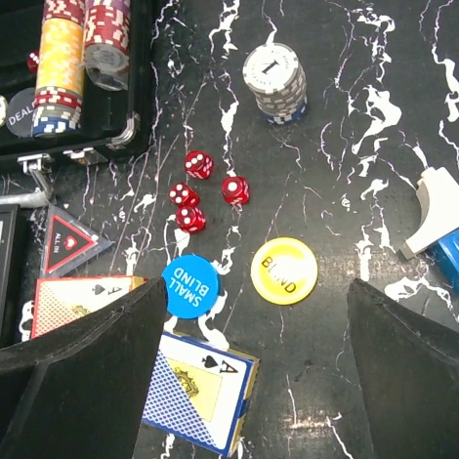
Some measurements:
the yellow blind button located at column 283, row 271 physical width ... 0.05 m.
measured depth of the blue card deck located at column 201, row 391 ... 0.27 m.
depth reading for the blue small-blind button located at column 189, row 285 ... 0.30 m.
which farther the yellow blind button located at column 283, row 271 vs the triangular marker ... The triangular marker.
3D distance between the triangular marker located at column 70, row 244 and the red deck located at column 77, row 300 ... 0.05 m.
